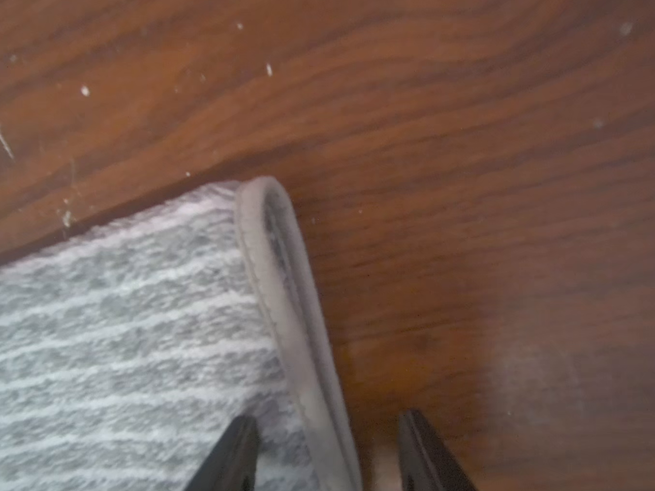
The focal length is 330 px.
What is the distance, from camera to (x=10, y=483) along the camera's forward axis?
4.69 inches

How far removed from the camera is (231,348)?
9.8 cm

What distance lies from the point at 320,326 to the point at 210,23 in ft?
0.31

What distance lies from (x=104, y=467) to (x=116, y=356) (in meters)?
0.04

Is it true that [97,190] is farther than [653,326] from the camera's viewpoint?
Yes

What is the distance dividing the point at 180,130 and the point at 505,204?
101 mm

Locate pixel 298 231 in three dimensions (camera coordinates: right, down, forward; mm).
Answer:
(-9, -4, 97)

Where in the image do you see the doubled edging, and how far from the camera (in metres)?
(290, 306), 0.087 metres

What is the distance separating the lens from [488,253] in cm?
9.2

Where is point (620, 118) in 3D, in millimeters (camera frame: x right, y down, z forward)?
(70, -28, 83)

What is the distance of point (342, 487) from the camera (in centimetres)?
9.2

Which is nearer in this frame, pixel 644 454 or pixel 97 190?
pixel 644 454

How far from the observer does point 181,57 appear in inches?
4.11

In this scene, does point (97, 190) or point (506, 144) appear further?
point (97, 190)

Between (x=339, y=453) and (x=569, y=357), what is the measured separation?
0.218 ft

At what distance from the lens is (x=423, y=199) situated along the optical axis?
0.09m

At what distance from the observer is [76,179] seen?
0.384ft

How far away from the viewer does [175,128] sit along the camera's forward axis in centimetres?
10.7
